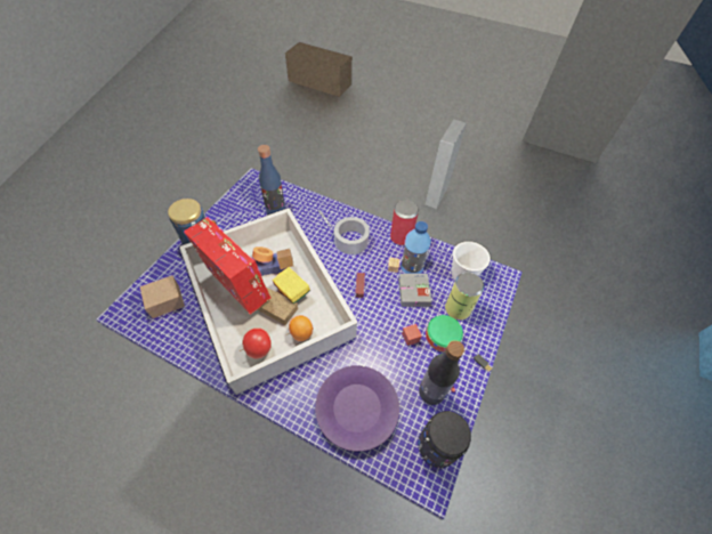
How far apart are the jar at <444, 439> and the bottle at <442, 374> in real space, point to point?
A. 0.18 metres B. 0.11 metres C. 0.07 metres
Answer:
B.
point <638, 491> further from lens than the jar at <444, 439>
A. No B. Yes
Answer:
B.
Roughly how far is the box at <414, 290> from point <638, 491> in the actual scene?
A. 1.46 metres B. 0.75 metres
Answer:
A.
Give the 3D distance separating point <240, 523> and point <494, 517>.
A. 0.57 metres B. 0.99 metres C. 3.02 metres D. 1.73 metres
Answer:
B.
